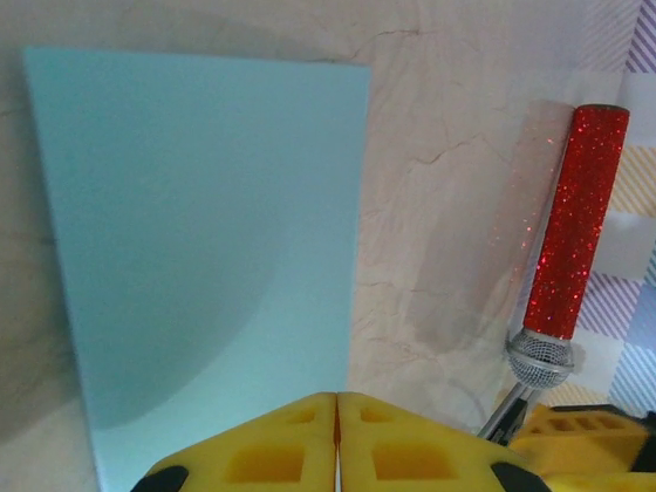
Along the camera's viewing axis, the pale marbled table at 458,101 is 20 cm out.
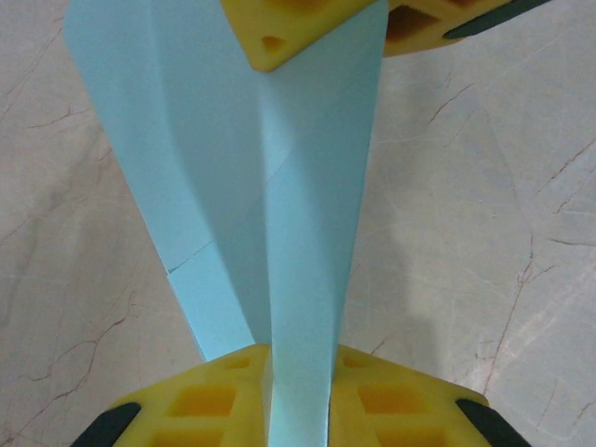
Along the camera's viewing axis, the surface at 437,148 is 12 cm out.
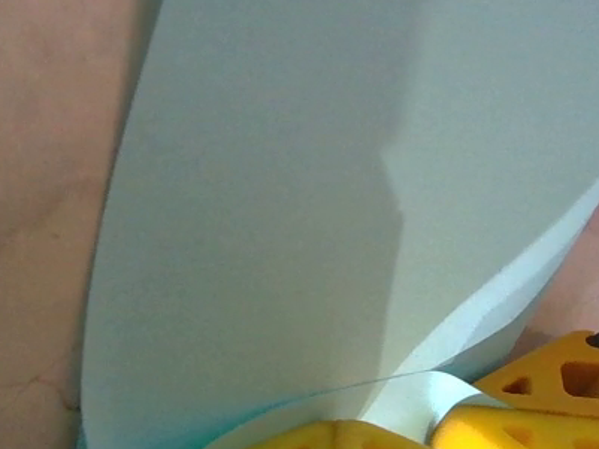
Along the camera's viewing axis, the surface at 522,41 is 9 cm out.
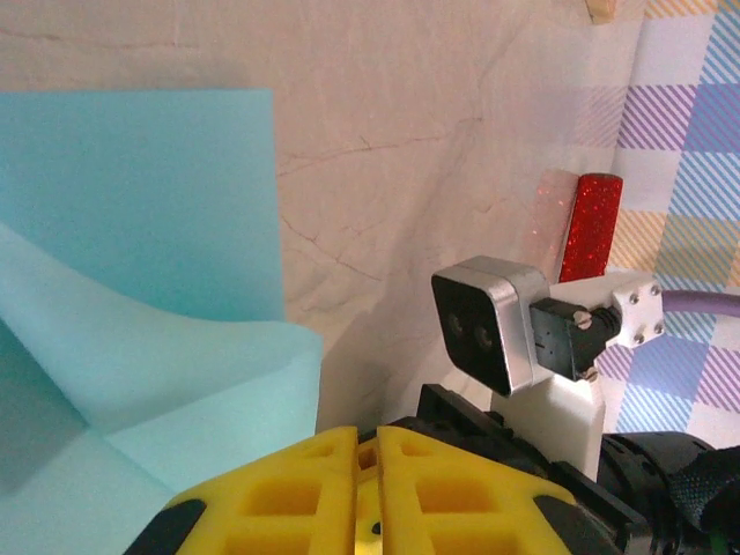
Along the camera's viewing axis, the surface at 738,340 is 61 cm out.
